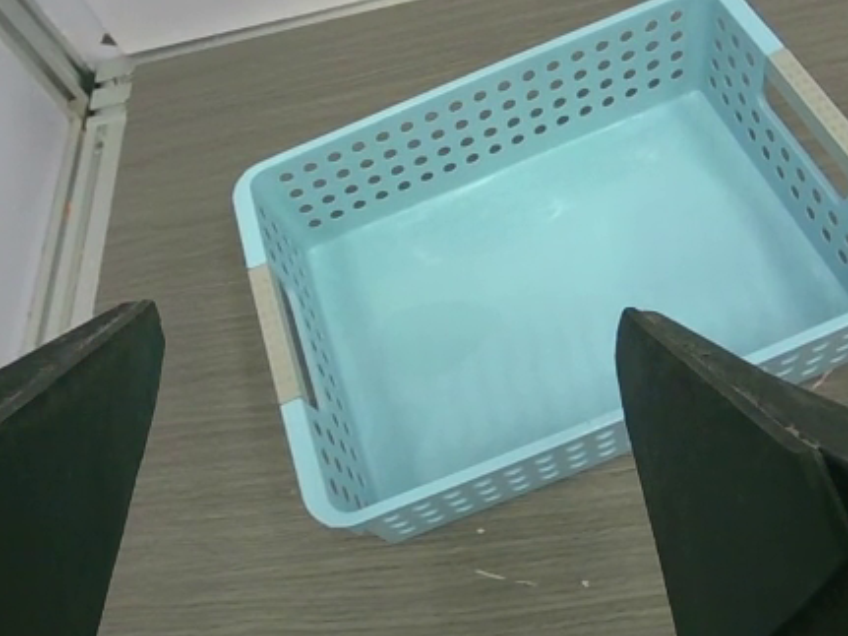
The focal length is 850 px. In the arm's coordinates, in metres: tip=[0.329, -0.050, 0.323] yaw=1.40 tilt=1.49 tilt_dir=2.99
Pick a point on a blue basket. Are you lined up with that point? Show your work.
Blue basket: at (512, 109)
Spot straight below the gripper: (556, 632)
Error right in the image ~ 0.011 m (as if seen from straight overhead; perspective puts the point's pixel left of the landing spot)
Error up in the image ~ 0.268 m
Image right, in the arm's axes = (cos(yaw), sin(yaw)) = (cos(1.40), sin(1.40)) = (0.170, 0.985)
Image up, in the arm's axes = (-sin(yaw), cos(yaw)) = (-0.985, 0.170)
Move = error right * image right + error up * image up = 0.011 * (0.170, 0.985) + 0.268 * (-0.985, 0.170) = (-0.262, 0.056) m
Goal = tip + move = (0.329, -0.050) + (-0.262, 0.056) = (0.067, 0.006) m
Length of the move = sqrt((-0.262)**2 + 0.056**2) = 0.268 m
Lined up (within 0.02 m)? 0.268 >= 0.02, so no
